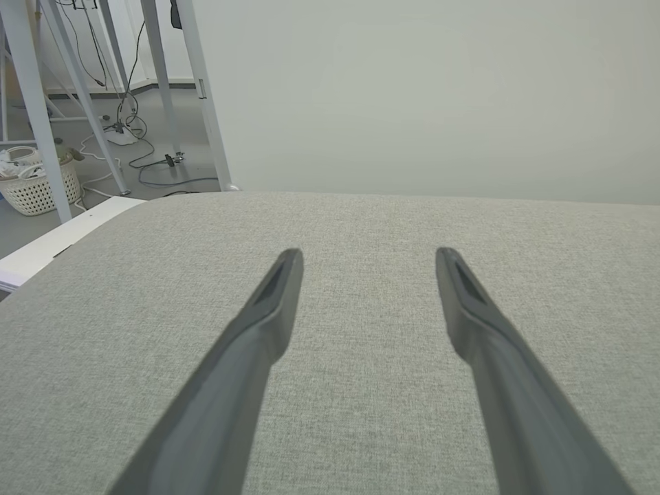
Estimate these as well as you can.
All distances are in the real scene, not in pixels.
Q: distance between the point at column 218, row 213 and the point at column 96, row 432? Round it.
About 0.25 m.
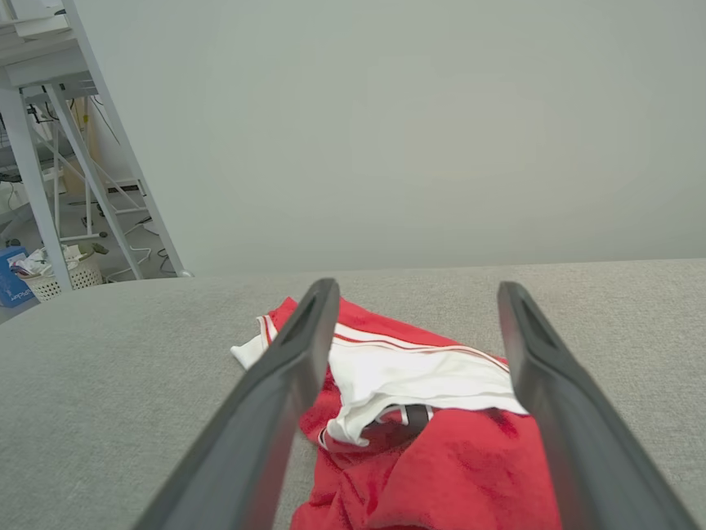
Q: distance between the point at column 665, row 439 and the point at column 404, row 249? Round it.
About 0.53 m.
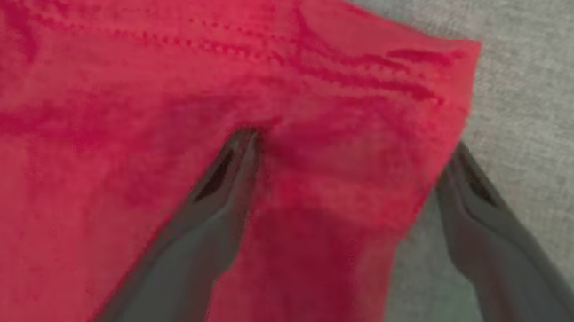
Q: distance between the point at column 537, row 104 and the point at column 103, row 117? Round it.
About 0.11 m.
